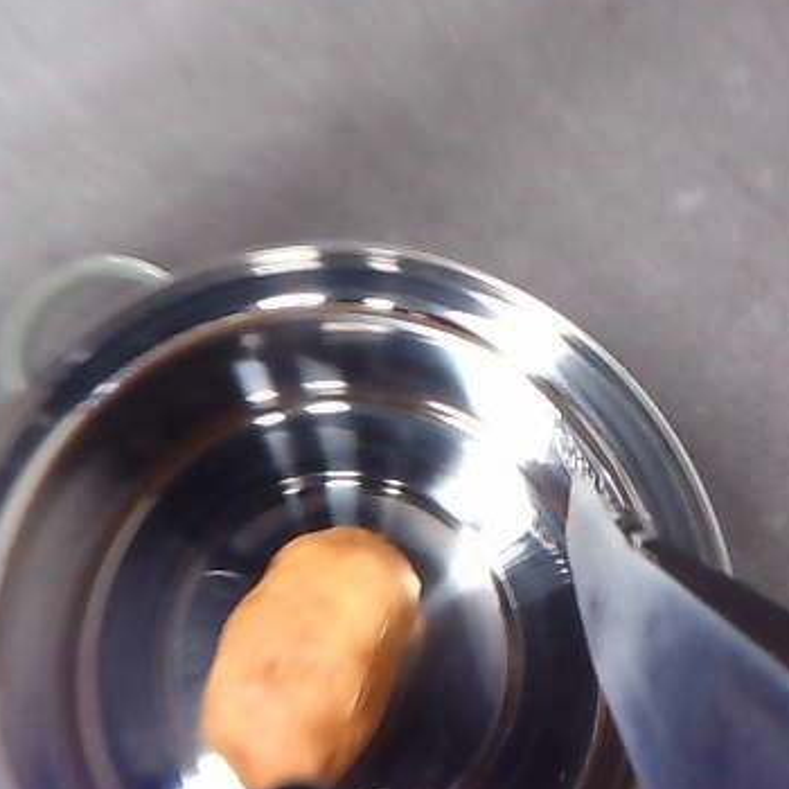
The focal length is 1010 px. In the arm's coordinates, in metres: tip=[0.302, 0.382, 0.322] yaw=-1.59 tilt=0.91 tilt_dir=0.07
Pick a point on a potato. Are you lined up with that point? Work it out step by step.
Potato: at (309, 659)
Where the gripper would land if it went straight down: (351, 761)
Error right in the picture ≈ -0.012 m
Error up in the picture ≈ 0.027 m
Picture right, in the arm's axes = (cos(yaw), sin(yaw)) = (cos(-1.59), sin(-1.59)) = (-0.019, -1.000)
Picture up, in the arm's axes = (-sin(yaw), cos(yaw)) = (1.000, -0.019)
Move = error right × picture right + error up × picture up = -0.012 × (-0.019, -1.000) + 0.027 × (1.000, -0.019) = (0.027, 0.011) m
Goal = tip + move = (0.302, 0.382) + (0.027, 0.011) = (0.329, 0.393) m
Length of the move = √(0.027² + 0.011²) = 0.029 m
Lined up (within 0.02 m)? 0.029 ≥ 0.02, so no
